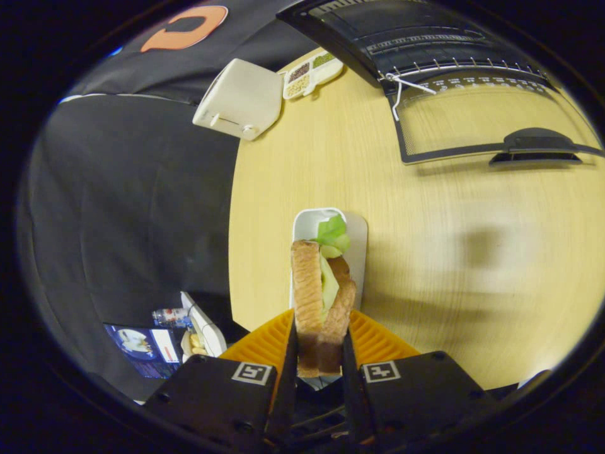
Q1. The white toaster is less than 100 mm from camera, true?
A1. no

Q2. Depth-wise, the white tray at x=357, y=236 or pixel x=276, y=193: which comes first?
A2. white tray at x=357, y=236

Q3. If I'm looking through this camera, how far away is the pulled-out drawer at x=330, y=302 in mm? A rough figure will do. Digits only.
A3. no pulled-out drawer in this image

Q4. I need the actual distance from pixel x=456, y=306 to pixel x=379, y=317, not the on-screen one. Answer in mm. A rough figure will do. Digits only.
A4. 90

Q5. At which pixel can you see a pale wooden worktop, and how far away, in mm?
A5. x=428, y=252, 172 mm

